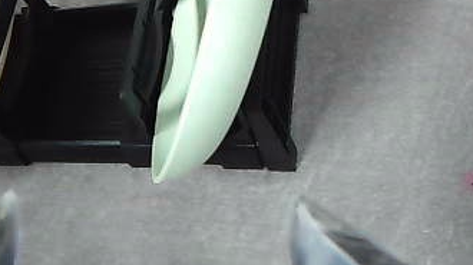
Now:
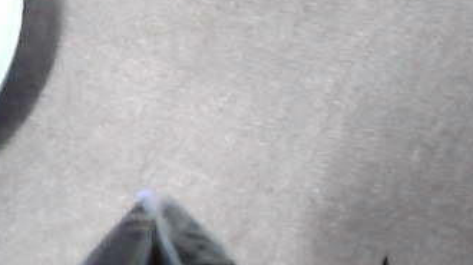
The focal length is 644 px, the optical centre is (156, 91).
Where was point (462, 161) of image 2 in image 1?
out of view
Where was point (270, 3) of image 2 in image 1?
[213, 217]
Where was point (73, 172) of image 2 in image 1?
out of view
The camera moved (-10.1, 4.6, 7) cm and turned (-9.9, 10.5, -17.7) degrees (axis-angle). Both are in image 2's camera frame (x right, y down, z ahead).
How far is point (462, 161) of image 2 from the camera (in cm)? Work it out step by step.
Same point in image 1: out of view, so can't triangulate
Estimated depth ~ 26.5 cm
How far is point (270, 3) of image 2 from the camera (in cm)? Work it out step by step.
Same point in image 1: (213, 217)
Lens distortion: small
Corrected for the turn = (213, 217) rotated by (9.9, -10.5, 17.7) degrees = (73, 99)
Disparity in x = 73 - 270 = -197 px
Pixels from centre = 73 - 156 = -83 px
Depth = (focal length * move right - pixels from centre * move ahead) / disparity = (644 * (-10.1) - (-83) * 7) / (-197) = (-6504.4 - (-581)) / (-197) = -5923.4 / (-197) = 30.1 cm
